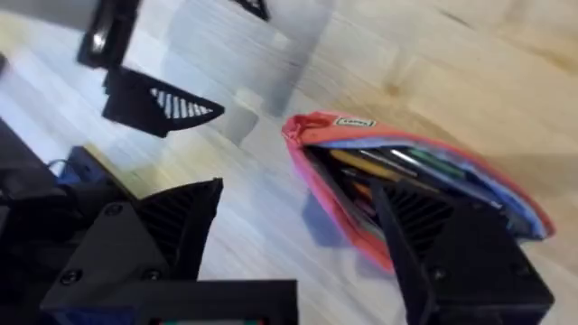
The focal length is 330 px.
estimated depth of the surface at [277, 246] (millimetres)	382
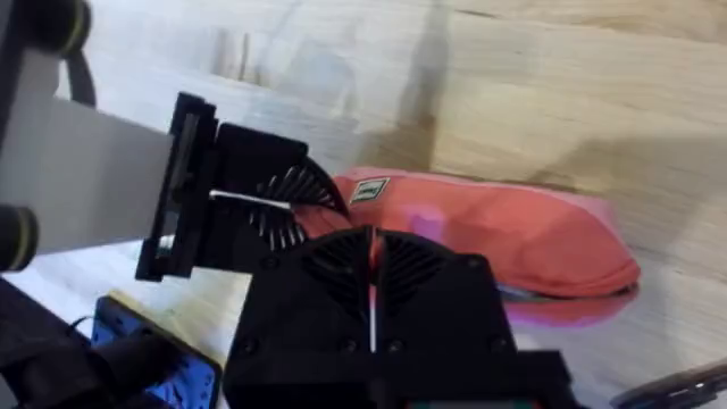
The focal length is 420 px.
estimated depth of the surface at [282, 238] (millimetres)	254
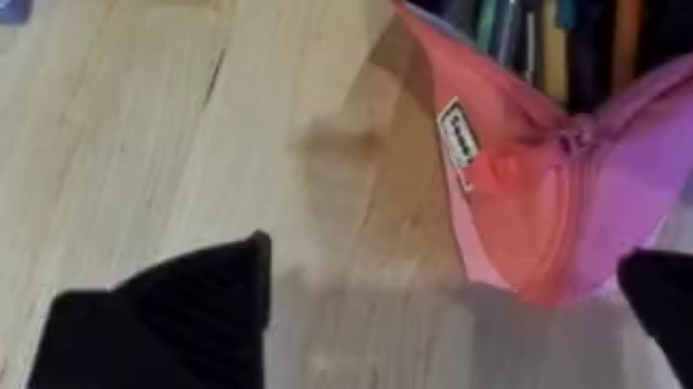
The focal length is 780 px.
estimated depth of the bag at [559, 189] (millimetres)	295
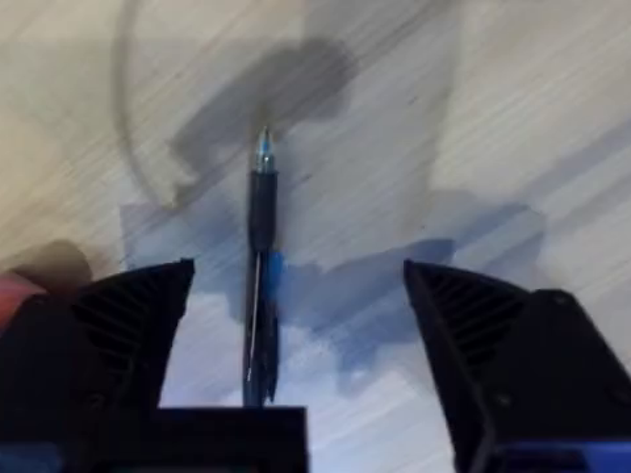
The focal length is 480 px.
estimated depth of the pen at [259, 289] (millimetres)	218
